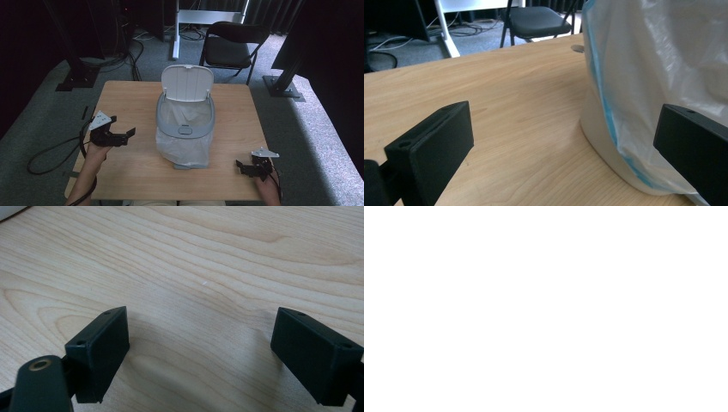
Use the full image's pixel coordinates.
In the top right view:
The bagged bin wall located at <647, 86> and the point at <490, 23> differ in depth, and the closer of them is the bagged bin wall located at <647, 86>.
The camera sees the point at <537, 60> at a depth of 47 cm.
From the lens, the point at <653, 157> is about 19 cm away.
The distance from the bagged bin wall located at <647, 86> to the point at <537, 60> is 34 cm.
